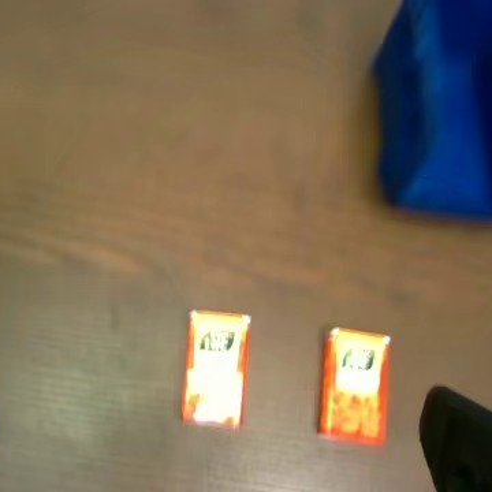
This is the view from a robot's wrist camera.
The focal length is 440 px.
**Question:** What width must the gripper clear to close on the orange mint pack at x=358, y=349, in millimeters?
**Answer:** 38 mm

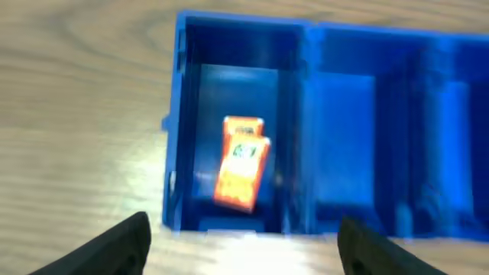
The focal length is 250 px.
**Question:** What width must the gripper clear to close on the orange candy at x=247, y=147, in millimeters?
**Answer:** 34 mm

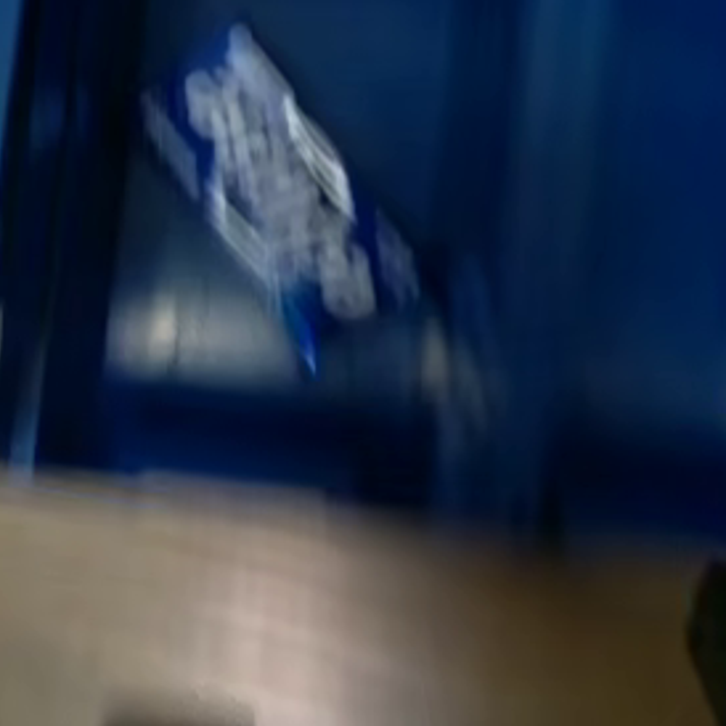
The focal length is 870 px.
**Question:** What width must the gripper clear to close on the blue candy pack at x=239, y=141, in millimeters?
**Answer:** 35 mm

